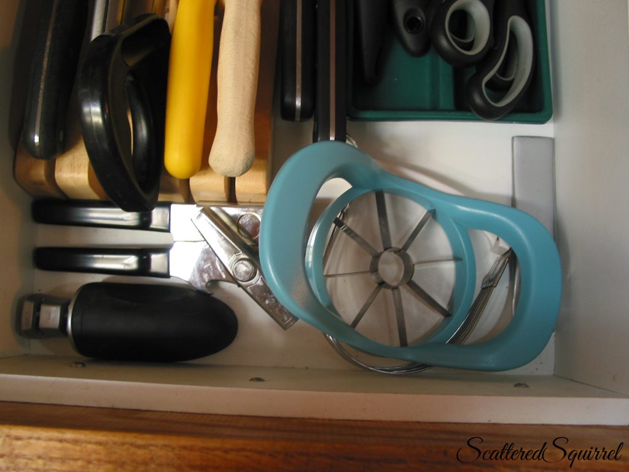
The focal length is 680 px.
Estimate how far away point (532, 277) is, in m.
0.41
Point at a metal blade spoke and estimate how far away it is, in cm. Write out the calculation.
Pixel: (383, 219)
Edges: (378, 191), (387, 248)
Size in the image = sqrt((387 - 378)^2 + (248 - 191)^2) = 58 px
Physical size ≈ 3.8 cm
Distance from the camera = focal length * physical size / size in the image = 680 * 3.8 / 58 = 44.6 cm
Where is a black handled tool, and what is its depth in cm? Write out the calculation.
Pixel: (183, 259)
Edges: (34, 219), (258, 262)
Size in the image = sqrt((258 - 34)^2 + (262 - 219)^2) = 228 px
Physical size ≈ 14.3 cm
Distance from the camera = focal length * physical size / size in the image = 680 * 14.3 / 228 = 42.6 cm
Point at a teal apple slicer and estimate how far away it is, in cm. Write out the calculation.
Pixel: (383, 252)
Edges: (265, 209), (554, 322)
Size in the image = sqrt((554 - 265)^2 + (322 - 209)^2) = 310 px
Physical size ≈ 18.7 cm
Distance from the camera = focal length * physical size / size in the image = 680 * 18.7 / 310 = 41.0 cm
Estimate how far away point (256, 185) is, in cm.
41.0
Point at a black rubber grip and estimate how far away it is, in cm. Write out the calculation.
Pixel: (149, 322)
Edges: (71, 319), (237, 326)
Size in the image = sqrt((237 - 71)^2 + (326 - 319)^2) = 166 px
Physical size ≈ 10.0 cm
Distance from the camera = focal length * physical size / size in the image = 680 * 10.0 / 166 = 41.0 cm
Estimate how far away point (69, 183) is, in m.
0.41
